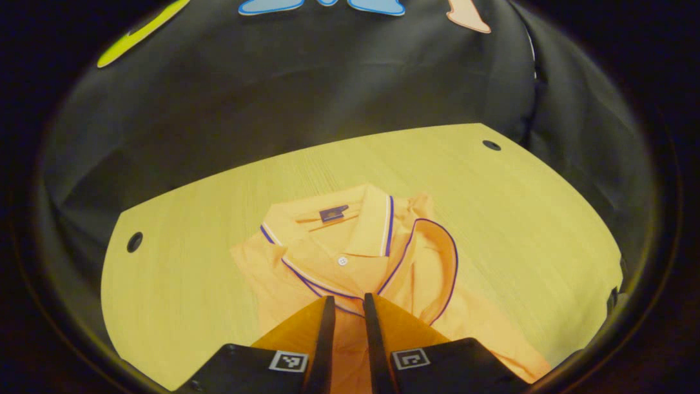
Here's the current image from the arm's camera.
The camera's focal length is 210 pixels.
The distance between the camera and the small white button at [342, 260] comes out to 224 millimeters.
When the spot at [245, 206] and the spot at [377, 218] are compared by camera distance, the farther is the spot at [245, 206].
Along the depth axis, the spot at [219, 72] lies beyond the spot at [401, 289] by 73 millimeters.
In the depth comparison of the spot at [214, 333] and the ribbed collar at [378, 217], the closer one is the spot at [214, 333].
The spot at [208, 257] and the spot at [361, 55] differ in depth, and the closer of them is the spot at [208, 257].
